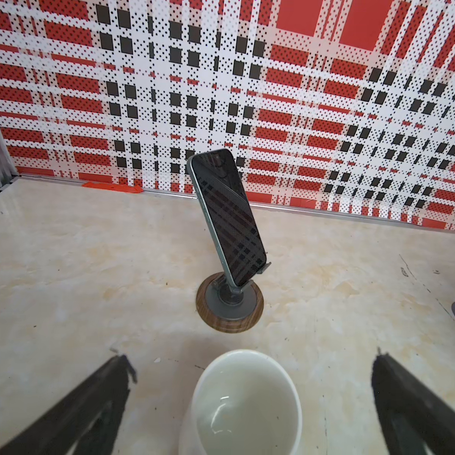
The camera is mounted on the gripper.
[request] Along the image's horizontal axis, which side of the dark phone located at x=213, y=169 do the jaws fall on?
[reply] right
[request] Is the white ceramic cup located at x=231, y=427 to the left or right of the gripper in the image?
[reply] left
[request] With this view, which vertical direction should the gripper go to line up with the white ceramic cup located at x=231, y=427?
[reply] down
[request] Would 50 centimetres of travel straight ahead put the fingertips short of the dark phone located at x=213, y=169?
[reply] No
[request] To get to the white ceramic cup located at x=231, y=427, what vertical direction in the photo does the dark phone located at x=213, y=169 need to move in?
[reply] down
